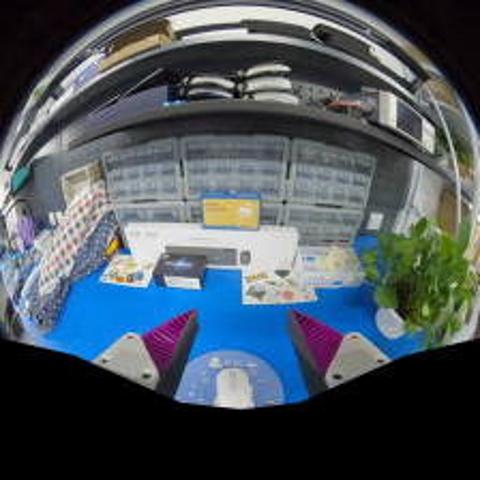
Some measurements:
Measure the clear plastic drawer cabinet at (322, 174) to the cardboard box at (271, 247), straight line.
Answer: roughly 255 mm
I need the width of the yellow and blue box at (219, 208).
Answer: roughly 95 mm
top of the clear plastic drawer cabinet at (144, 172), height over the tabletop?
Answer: roughly 370 mm
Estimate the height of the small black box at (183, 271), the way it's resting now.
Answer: roughly 56 mm
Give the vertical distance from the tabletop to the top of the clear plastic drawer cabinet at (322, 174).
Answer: roughly 372 mm
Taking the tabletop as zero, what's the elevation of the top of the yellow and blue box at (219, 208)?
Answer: roughly 236 mm
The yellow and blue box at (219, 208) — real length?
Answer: roughly 141 mm
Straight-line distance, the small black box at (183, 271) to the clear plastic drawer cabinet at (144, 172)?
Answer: roughly 312 mm
